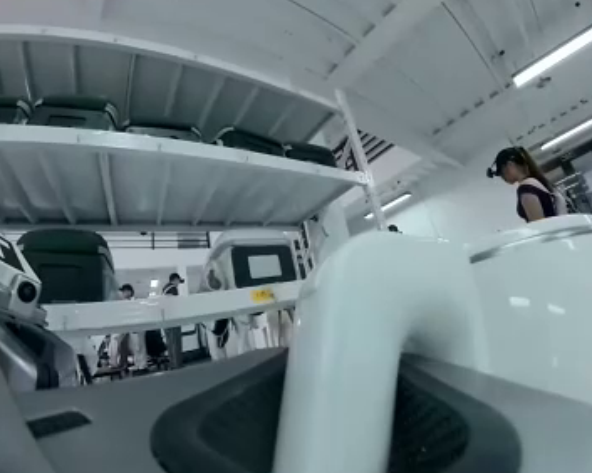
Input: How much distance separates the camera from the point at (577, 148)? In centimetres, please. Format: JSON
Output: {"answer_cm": 307.7}
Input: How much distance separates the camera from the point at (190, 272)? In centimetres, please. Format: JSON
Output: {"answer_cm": 643.9}
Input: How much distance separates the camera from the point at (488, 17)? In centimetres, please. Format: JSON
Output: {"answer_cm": 141.4}
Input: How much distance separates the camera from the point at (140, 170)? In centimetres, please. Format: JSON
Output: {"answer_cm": 73.9}
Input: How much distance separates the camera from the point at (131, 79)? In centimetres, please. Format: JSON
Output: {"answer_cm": 83.7}
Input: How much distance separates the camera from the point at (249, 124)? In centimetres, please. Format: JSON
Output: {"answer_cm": 124.8}
